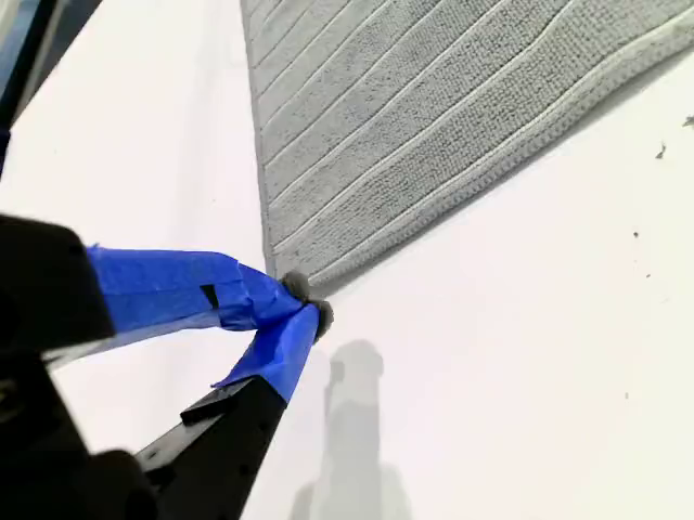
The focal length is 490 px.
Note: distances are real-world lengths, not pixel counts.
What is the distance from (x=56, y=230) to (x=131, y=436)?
0.658 feet

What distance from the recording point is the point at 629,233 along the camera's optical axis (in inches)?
4.56

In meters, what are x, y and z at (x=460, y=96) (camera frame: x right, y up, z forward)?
(0.036, 0.054, 0.163)

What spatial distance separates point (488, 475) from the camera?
0.398 ft

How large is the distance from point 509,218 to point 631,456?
0.214 ft

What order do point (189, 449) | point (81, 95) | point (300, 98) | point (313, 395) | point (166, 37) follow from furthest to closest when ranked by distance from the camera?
point (81, 95)
point (166, 37)
point (300, 98)
point (313, 395)
point (189, 449)

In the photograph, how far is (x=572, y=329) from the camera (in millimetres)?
118

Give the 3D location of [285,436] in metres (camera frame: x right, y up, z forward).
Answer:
(-0.023, -0.062, 0.173)

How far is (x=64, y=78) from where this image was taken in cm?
52.0

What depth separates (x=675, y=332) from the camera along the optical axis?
10.4 cm

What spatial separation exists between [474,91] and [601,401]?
101mm

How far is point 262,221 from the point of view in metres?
0.219

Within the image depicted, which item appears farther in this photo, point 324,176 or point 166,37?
point 166,37

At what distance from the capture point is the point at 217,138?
0.272 meters

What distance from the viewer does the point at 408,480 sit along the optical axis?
0.445ft

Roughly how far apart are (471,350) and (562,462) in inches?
1.36

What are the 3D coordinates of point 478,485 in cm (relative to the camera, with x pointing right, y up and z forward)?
(3.2, -5.6, 12.2)

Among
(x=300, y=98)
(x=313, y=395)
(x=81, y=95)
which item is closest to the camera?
(x=313, y=395)

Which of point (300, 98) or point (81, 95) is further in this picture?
point (81, 95)

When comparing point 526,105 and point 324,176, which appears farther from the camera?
point 324,176

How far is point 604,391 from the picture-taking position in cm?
11.0

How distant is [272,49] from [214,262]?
7.76 inches

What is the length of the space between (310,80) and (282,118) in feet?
0.072
